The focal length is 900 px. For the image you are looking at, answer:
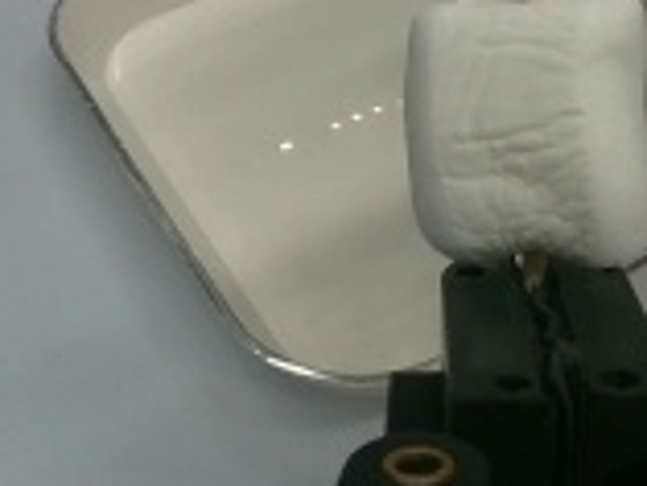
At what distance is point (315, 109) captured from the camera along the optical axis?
23.0 centimetres

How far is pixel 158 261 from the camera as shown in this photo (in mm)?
207

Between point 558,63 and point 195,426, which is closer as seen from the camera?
point 558,63

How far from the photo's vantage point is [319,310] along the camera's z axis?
0.630ft

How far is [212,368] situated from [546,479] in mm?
120

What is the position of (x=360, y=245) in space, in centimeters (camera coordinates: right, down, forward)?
(0.9, 0.1, 20.2)

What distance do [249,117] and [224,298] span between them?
7.0 centimetres

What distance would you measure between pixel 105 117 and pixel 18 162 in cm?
3.4

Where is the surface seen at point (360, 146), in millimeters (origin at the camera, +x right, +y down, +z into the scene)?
(10, -23, 221)

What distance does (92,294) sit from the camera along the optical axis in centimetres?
20.3

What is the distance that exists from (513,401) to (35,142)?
0.185m

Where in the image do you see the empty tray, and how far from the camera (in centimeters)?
[166, 203], 20.2 centimeters

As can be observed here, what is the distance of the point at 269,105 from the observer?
233 millimetres

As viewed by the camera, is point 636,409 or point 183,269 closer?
point 636,409

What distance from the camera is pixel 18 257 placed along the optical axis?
21.2cm

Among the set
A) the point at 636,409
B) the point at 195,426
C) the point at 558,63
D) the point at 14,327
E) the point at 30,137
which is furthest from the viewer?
the point at 30,137

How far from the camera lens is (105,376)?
7.45 inches

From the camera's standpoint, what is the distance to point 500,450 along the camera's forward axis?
7.6 cm
